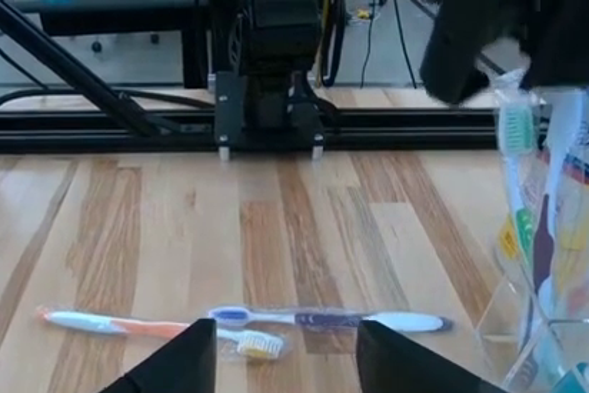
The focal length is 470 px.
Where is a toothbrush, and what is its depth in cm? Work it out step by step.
Location: (232, 315)
Edges: (207, 315), (450, 323)
Size in pixels = sqrt((450 - 207)^2 + (323 - 315)^2) = 243 px
True size: about 18.6 cm
Depth = focal length * true size / size in pixels = 470 * 18.6 / 243 = 36.0 cm
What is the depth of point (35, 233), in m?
0.430
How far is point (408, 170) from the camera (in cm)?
52.1
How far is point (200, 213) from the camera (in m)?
0.456
